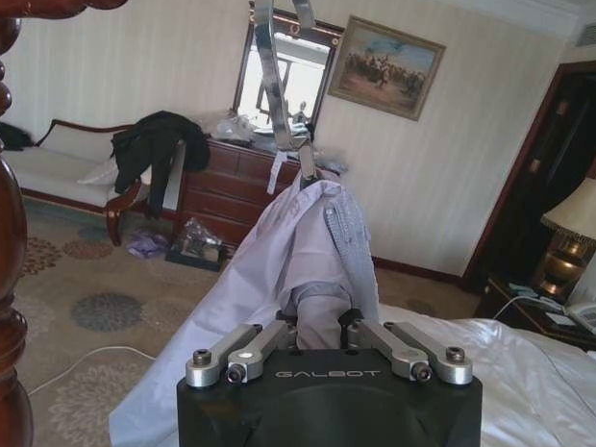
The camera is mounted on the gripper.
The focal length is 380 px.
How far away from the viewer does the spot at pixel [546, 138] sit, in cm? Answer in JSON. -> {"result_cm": 320}
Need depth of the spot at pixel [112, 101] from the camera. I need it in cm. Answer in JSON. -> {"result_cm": 316}
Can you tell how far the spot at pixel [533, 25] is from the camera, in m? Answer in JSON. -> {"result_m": 3.07}
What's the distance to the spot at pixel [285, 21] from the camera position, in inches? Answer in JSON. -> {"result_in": 116}
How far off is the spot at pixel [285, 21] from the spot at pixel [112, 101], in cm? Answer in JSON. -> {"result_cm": 157}
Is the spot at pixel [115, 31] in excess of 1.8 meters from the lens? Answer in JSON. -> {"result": true}
